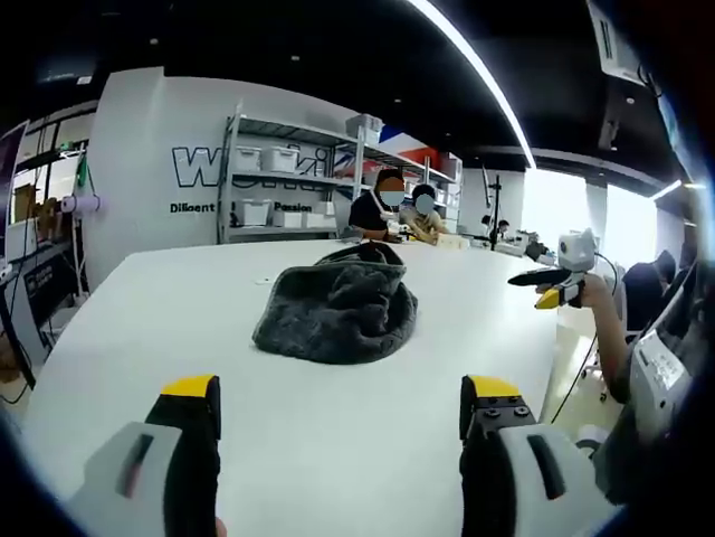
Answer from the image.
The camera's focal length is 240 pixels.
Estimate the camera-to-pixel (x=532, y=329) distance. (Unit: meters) 0.39 metres.
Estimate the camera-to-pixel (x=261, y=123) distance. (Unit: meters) 2.09 metres.
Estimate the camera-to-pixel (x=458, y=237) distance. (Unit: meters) 1.57 metres.
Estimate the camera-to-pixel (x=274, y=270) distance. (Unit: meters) 0.69 metres.
